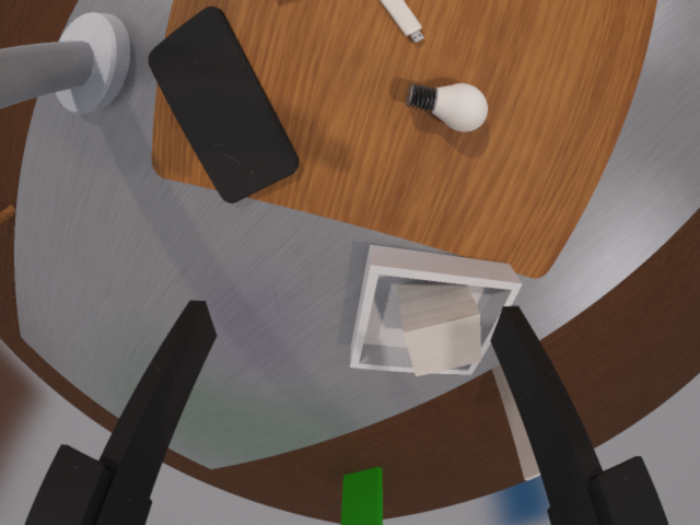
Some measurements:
Between the cube located at (440, 325) and the spot at (673, 231), what's the distance? Use a full sentence.
The cube located at (440, 325) and the spot at (673, 231) are 331 mm apart.
please estimate depth for the cube located at (440, 325)
Use a full sentence.
The cube located at (440, 325) lies at roughly 214 mm from the camera.
Range to the bulb located at (451, 104)? Use a full sentence.
Measured from the camera, the bulb located at (451, 104) is 162 mm away.
Estimate the camera's range to the spot at (432, 302). Use a full sentence.
By my estimate, the spot at (432, 302) is 234 mm from the camera.
Is it the case that the plug located at (404, 19) lies farther from the camera than the phone located at (222, 106)?
no
